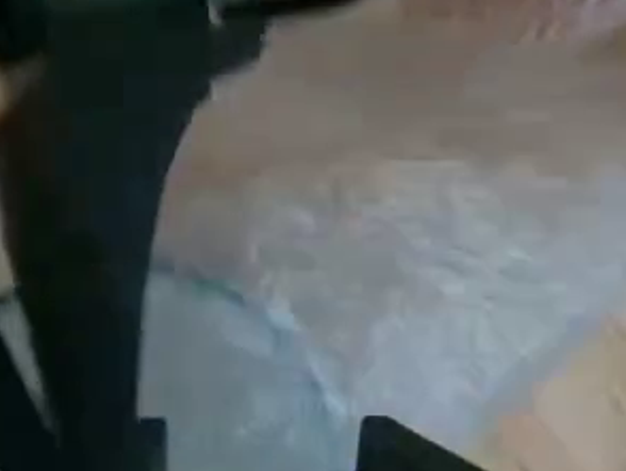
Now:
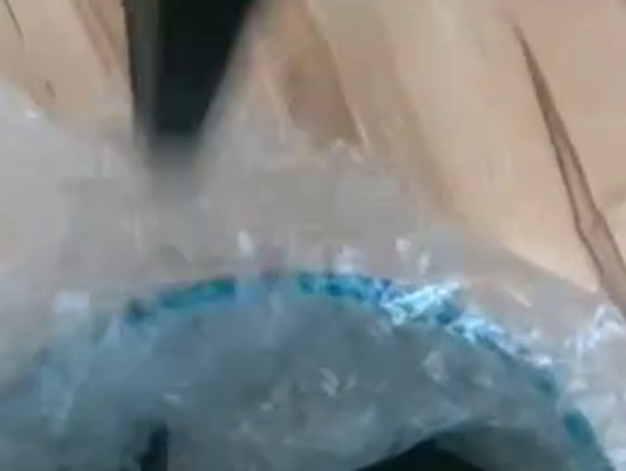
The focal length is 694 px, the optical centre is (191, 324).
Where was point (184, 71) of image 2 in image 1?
moved
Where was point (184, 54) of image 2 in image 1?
moved
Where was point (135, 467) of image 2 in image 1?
on the gripper
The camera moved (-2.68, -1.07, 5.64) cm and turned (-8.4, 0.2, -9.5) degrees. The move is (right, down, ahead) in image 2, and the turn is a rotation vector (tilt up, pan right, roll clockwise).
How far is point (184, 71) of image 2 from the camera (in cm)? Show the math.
Match in image 1: it moved, so can't triangulate
Estimated depth ~ 7.2 cm
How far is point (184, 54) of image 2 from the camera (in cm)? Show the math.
Match in image 1: it moved, so can't triangulate
Estimated depth ~ 7.1 cm
